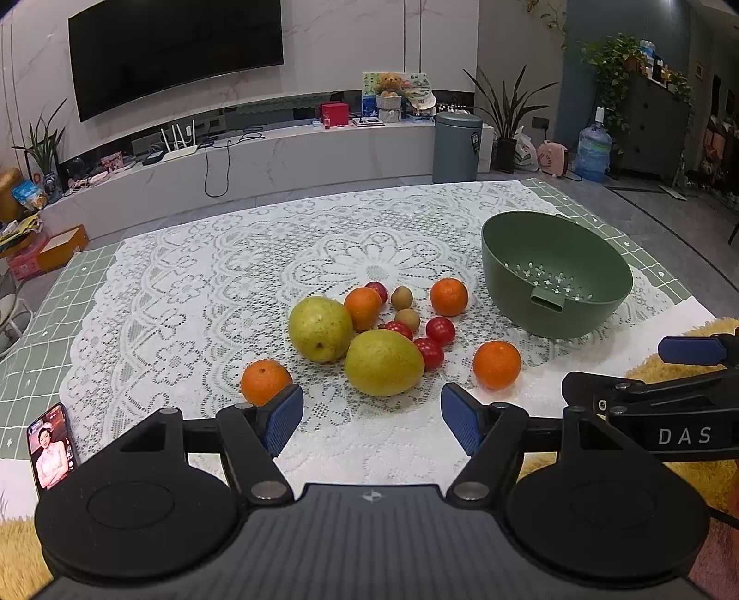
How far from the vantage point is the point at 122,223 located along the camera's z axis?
152.5 cm

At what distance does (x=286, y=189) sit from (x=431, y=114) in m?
0.955

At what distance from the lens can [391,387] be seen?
0.282 metres

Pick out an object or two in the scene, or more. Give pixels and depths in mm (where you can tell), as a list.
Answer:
- phone (50, 446)
- orange (264, 381): 280 mm

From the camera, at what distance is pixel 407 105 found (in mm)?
1772

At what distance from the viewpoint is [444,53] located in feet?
5.382

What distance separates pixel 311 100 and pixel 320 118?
125mm

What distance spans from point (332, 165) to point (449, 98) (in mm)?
912

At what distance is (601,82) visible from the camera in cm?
178.3

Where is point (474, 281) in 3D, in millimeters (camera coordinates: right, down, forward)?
(137, -35, 441)

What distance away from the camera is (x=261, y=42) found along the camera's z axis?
1.311 m

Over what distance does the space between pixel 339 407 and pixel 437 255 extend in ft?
0.916

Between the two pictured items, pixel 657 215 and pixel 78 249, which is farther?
pixel 657 215

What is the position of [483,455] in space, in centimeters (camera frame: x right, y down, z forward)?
(2.7, 3.5, 7.4)

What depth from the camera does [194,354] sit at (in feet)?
1.141

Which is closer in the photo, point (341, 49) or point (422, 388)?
point (422, 388)

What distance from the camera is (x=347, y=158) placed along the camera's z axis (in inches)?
67.27
